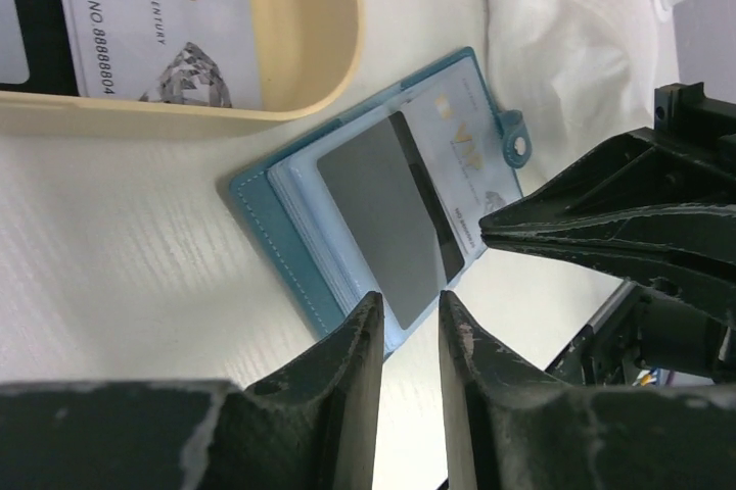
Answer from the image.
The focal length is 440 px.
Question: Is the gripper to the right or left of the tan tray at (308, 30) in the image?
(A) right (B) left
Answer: A

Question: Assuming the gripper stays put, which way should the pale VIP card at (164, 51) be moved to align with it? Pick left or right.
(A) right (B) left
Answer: A

